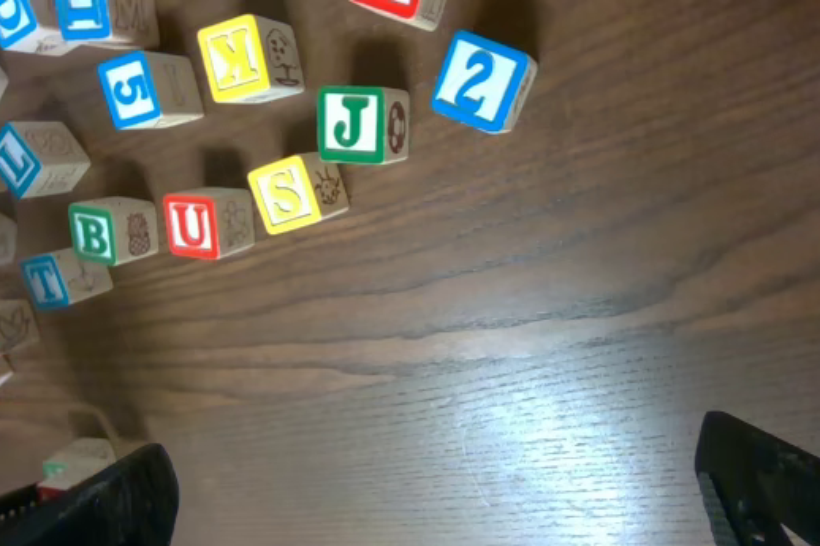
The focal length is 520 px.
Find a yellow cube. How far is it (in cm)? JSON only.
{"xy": [249, 45], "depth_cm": 21.2}
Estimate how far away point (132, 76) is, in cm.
23.4
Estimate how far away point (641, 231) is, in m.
0.214
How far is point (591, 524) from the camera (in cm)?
26.1
